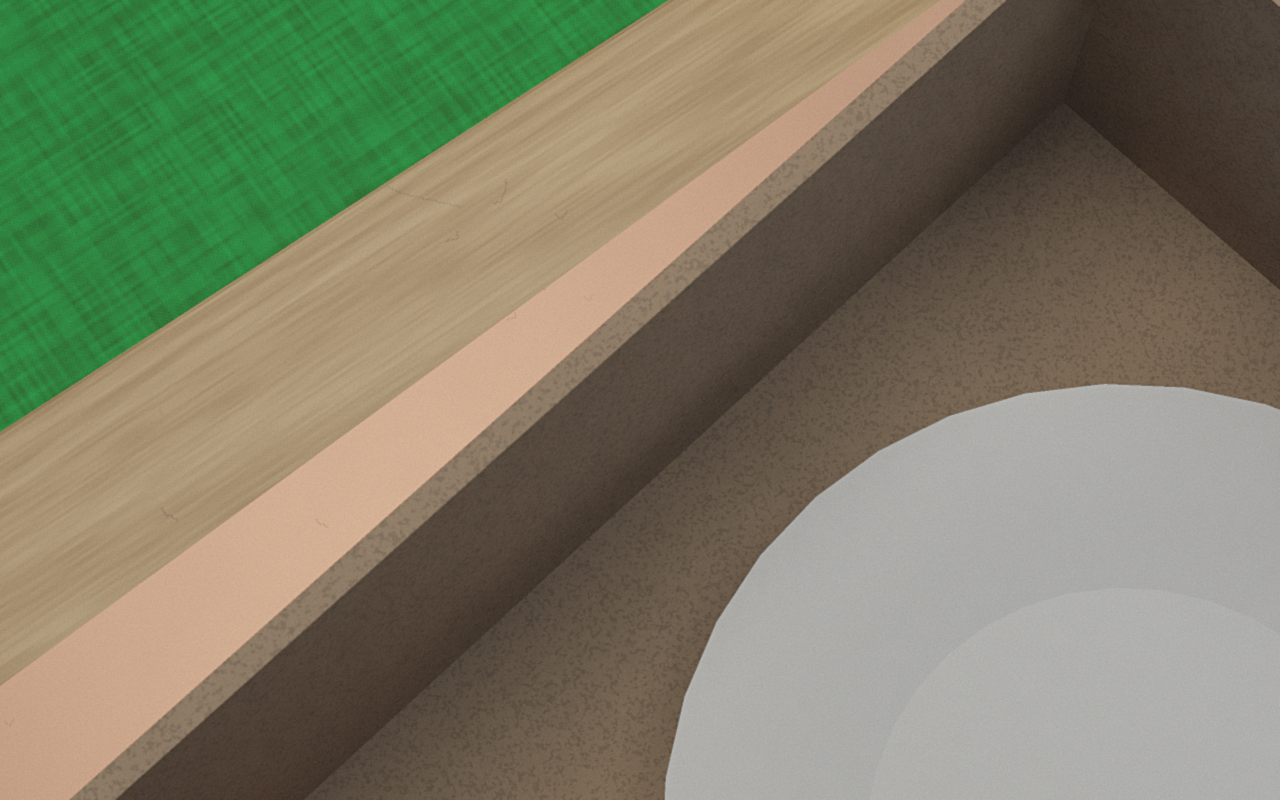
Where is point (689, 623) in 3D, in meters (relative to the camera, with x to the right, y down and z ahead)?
(0.014, 0.061, 0.629)

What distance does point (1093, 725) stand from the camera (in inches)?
24.14

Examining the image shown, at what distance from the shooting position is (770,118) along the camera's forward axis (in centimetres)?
68.6

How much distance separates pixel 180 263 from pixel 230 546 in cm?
76.9

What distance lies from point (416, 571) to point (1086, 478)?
0.196 m

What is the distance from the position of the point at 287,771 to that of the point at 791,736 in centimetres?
13.2

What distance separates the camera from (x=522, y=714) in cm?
62.2

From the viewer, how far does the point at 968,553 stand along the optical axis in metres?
0.624

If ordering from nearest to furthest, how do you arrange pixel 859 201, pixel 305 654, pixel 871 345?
pixel 305 654 < pixel 859 201 < pixel 871 345

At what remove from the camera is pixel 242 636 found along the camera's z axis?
63.4cm

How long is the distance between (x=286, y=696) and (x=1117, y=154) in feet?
0.978

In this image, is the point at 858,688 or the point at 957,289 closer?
the point at 858,688

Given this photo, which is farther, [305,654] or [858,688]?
[858,688]

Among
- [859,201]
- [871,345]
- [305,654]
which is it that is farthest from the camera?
[871,345]

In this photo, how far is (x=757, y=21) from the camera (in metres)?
0.697

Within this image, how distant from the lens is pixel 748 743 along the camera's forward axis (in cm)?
60.3

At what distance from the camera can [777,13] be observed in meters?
0.698

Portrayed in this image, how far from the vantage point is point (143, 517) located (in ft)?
2.126

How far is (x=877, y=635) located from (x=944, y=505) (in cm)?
4.0

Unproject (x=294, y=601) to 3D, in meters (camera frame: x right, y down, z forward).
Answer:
(-0.077, 0.045, 0.513)

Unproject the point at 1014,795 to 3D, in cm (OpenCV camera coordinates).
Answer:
(9.9, 10.5, 60.7)
